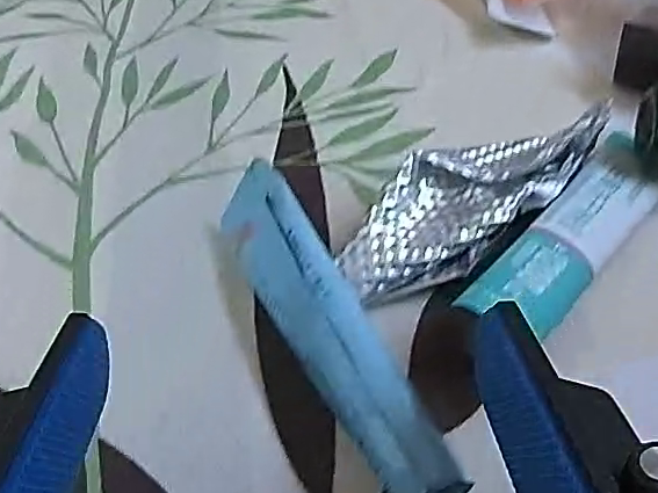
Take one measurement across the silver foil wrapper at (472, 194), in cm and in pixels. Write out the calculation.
Real size ~ 2.6 cm
Endpoints: (432, 149), (506, 231)
Size in pixels = sqrt((506 - 432)**2 + (231 - 149)**2) = 110 px
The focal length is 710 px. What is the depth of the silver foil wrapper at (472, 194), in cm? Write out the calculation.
Distance from the camera = focal length * real size / size in pixels = 710 * 2.6 / 110 = 16.8 cm
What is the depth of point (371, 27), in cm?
23.9
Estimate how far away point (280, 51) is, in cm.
23.1
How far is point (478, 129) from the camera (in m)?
0.195
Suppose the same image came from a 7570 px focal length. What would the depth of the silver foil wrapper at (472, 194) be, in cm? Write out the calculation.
Distance from the camera = focal length * real size / size in pixels = 7570 * 2.6 / 110 = 178.9 cm
